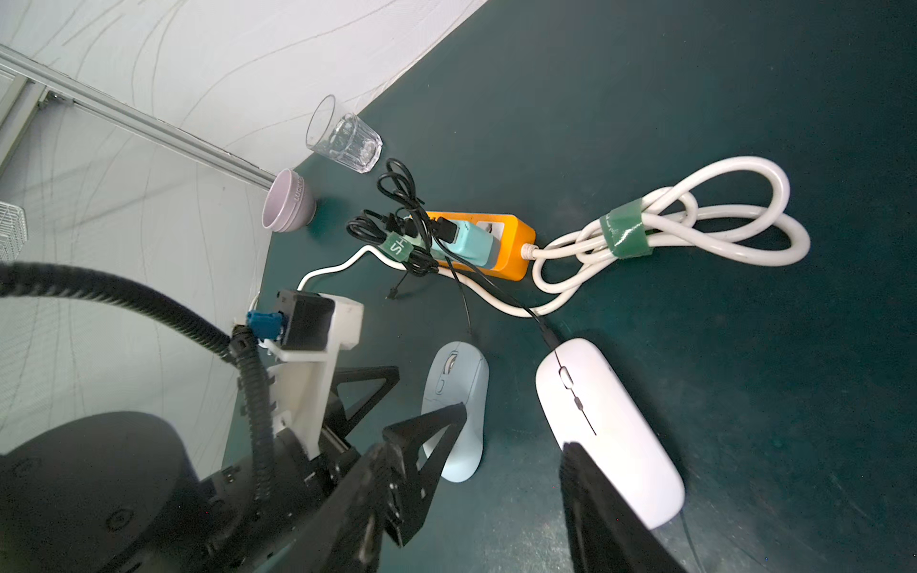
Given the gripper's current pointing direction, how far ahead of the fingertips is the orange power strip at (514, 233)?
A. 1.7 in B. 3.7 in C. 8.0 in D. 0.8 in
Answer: C
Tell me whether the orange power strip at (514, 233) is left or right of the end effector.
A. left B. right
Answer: B
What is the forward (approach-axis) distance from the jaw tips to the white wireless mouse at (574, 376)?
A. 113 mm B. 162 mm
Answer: A
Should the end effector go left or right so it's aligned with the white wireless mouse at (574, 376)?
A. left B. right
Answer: B
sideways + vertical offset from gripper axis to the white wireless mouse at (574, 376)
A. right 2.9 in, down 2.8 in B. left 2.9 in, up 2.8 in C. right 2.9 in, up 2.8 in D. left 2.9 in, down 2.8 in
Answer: A
